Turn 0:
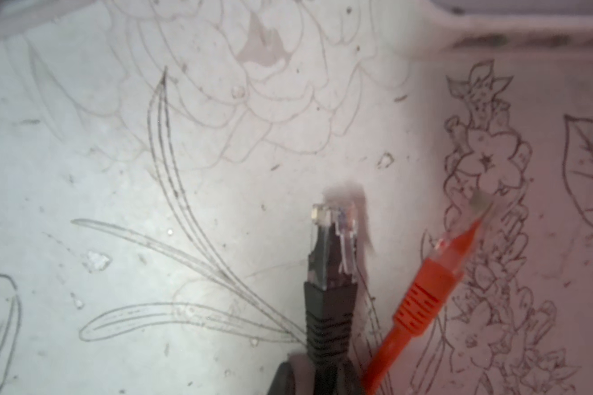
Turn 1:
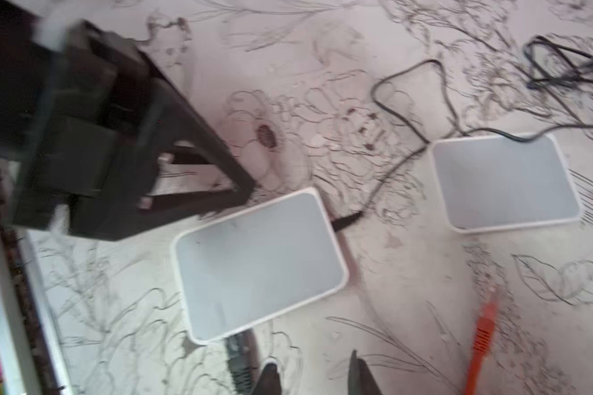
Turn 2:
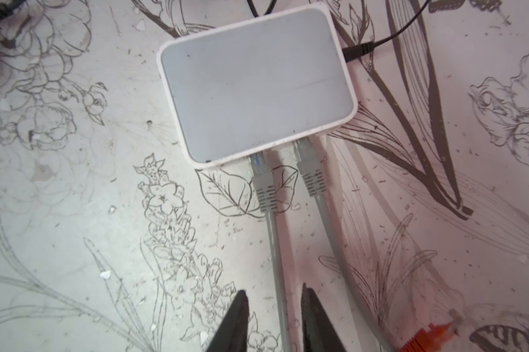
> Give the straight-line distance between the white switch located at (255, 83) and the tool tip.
4.2 in
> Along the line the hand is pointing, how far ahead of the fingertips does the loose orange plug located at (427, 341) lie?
0.5 in
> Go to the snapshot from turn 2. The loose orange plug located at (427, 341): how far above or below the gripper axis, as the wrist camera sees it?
down 2.2 in
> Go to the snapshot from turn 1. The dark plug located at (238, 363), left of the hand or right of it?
left
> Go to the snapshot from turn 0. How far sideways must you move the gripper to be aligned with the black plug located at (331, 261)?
right 0.2 in
